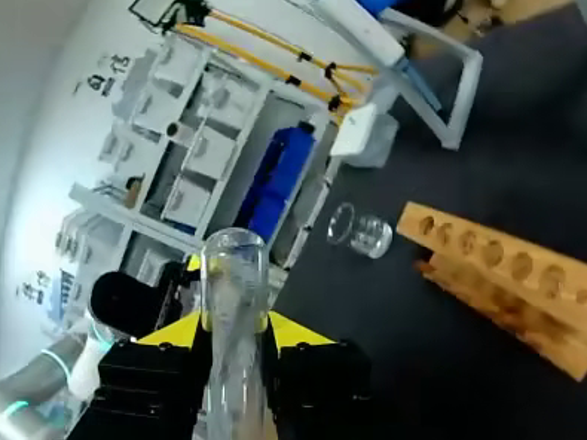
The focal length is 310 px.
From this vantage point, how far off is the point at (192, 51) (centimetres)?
Roughly 160.8 centimetres.
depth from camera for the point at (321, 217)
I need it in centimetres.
Roughly 75.3 centimetres.
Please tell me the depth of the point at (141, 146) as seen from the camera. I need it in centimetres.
Roughly 174.2 centimetres.
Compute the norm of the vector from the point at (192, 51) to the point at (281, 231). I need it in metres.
Roughly 1.359 metres.
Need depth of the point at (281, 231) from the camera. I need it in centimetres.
Roughly 225.7 centimetres.
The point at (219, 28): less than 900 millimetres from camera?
No.
